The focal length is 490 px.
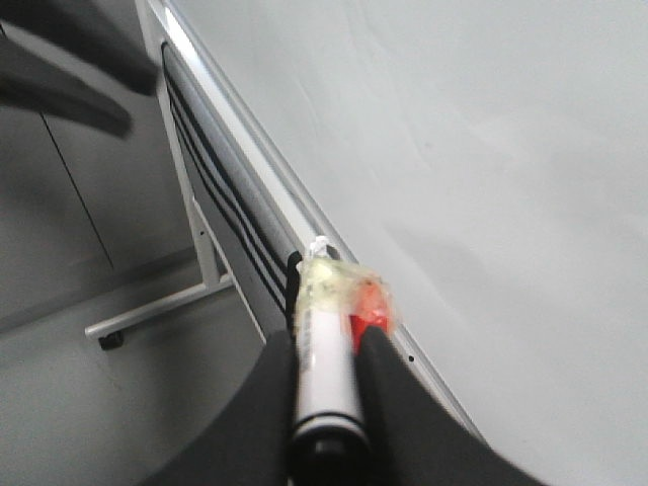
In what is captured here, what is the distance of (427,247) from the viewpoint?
0.249m

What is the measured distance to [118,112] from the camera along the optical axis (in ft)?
0.633

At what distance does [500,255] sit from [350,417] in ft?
0.460

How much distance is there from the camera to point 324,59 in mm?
285

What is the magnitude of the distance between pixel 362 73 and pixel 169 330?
1104 mm

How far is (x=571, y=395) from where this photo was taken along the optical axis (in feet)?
0.632

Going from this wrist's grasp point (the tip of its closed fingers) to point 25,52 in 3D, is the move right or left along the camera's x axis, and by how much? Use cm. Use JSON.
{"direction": "left", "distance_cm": 10.5}

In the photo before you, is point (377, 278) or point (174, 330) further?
point (174, 330)

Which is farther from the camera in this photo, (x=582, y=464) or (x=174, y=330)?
(x=174, y=330)

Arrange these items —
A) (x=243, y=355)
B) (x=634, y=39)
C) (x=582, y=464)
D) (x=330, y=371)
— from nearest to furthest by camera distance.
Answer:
(x=330, y=371), (x=634, y=39), (x=582, y=464), (x=243, y=355)

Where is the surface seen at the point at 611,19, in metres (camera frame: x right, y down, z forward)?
(0.076, -0.057, 0.134)

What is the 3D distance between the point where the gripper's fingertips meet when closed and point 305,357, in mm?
20

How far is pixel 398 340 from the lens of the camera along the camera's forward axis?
298mm

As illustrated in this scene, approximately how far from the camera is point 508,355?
219mm

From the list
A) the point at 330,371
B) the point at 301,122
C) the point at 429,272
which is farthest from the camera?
the point at 301,122

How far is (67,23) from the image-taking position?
0.155m

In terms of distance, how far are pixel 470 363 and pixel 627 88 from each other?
5.99 inches

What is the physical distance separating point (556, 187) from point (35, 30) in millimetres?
181

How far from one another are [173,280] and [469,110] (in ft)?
3.974

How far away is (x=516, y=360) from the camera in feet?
0.707

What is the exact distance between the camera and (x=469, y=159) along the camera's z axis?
0.202 metres

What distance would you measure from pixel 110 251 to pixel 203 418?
42.9cm

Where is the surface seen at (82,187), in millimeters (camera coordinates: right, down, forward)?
(-473, -86, 963)

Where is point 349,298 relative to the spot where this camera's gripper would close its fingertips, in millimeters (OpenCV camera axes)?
(5, -15, 8)

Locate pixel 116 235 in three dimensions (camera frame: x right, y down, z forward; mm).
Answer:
(-468, 7, 1105)

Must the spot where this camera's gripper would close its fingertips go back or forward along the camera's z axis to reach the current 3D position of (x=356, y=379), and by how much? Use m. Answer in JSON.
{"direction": "back", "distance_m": 0.023}

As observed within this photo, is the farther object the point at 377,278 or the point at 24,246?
the point at 24,246
